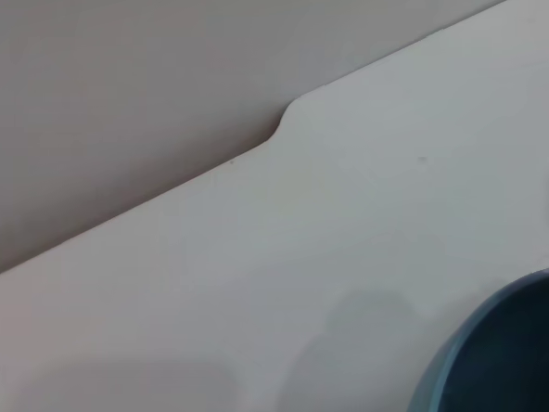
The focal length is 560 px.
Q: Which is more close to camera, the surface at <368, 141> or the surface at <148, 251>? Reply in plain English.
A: Between the surface at <368, 141> and the surface at <148, 251>, the one closer to the camera is the surface at <148, 251>.
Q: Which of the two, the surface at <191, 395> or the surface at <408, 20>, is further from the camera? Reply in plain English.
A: Between the surface at <191, 395> and the surface at <408, 20>, the more distant from the lens is the surface at <408, 20>.
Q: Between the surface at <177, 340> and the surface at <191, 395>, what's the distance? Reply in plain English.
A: The distance separating the surface at <177, 340> and the surface at <191, 395> is roughly 31mm.
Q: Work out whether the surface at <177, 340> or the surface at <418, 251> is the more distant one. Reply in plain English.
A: Comparing how far the surface at <177, 340> and the surface at <418, 251> are from the camera, the farther is the surface at <418, 251>.
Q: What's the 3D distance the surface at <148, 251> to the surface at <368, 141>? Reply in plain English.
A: The Euclidean distance from the surface at <148, 251> to the surface at <368, 141> measures 186mm.
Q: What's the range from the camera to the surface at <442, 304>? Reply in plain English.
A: The surface at <442, 304> has a depth from the camera of 339mm.
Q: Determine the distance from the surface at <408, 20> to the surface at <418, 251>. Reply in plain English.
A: Measured in 3D, the distance from the surface at <408, 20> to the surface at <418, 251> is 221mm.
